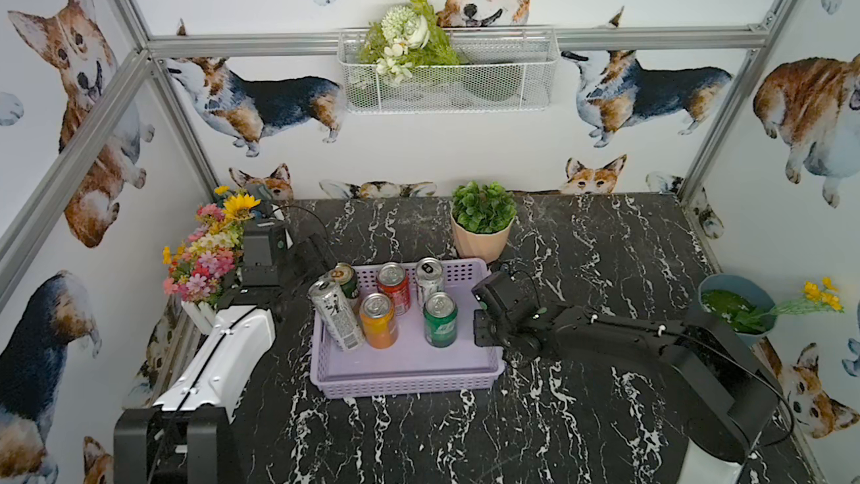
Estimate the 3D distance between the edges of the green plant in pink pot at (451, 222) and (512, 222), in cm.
12.8
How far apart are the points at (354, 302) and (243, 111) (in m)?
0.490
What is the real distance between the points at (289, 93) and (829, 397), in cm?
116.6
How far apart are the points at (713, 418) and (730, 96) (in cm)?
82.3
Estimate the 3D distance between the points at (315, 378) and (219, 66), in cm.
64.8
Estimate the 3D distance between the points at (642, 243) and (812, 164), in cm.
36.1
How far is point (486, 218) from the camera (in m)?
1.019
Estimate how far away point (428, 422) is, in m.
0.884
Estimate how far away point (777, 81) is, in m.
0.964
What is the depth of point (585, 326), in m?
0.636
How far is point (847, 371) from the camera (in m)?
0.812
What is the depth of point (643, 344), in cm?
54.5
